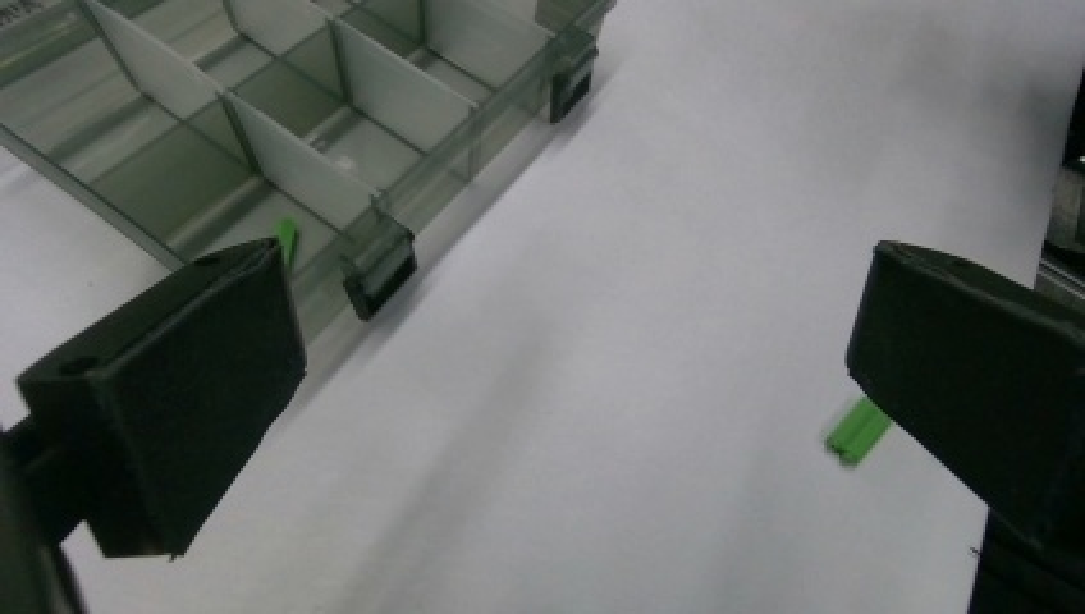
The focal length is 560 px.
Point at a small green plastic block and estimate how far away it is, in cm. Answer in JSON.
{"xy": [861, 428], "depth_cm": 19.6}
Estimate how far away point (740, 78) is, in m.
0.277
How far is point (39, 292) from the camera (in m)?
0.178
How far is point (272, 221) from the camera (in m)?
0.201
